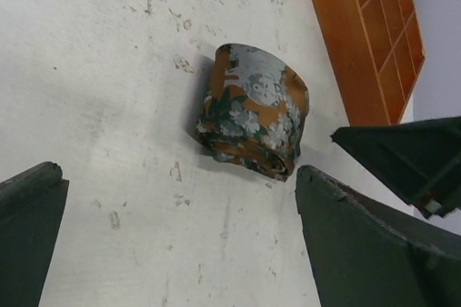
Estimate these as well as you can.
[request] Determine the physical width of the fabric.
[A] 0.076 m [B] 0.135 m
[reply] [A] 0.076 m
